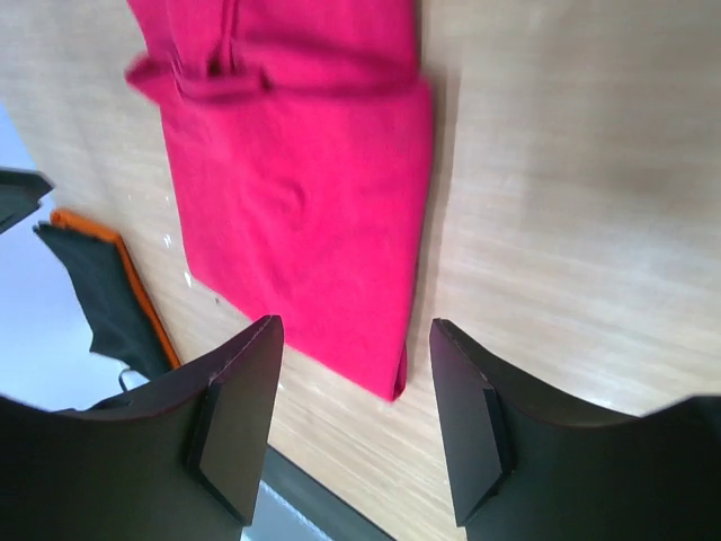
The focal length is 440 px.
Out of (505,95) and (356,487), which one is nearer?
(505,95)

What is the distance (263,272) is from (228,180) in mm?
64

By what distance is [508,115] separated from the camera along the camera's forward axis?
0.534 feet

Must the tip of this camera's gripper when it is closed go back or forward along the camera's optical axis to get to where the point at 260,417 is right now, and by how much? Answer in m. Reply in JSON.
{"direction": "back", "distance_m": 0.032}

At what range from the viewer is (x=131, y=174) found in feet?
1.322

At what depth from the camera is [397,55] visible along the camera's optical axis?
0.170m

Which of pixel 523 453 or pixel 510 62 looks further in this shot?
pixel 510 62

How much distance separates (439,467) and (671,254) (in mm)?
223

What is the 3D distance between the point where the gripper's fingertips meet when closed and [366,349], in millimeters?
114

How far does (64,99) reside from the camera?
16.44 inches

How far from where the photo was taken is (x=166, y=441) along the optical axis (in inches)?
2.41

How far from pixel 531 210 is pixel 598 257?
31mm

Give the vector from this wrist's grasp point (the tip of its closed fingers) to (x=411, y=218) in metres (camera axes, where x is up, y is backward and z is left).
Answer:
(0.041, -0.048, -0.025)

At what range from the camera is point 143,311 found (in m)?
0.544

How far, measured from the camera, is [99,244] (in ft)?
1.658

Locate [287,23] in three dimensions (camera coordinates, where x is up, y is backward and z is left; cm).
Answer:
(10.7, -19.0, 3.2)

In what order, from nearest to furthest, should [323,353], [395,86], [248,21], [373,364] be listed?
[395,86], [248,21], [373,364], [323,353]

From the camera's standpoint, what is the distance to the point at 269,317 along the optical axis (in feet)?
0.445

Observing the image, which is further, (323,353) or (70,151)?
(70,151)

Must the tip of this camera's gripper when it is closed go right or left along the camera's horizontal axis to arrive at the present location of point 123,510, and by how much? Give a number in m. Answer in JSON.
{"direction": "left", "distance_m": 0.029}

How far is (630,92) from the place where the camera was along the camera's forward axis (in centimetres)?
13.6

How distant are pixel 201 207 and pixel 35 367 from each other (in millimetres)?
643

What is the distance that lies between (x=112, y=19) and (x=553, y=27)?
0.977 ft

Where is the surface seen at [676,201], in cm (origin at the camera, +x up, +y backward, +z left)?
(2.2, -14.2, -10.2)

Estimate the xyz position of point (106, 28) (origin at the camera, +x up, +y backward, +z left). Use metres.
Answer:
(0.172, -0.310, 0.182)

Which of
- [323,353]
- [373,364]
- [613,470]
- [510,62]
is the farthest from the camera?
[323,353]

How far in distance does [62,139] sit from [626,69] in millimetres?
535
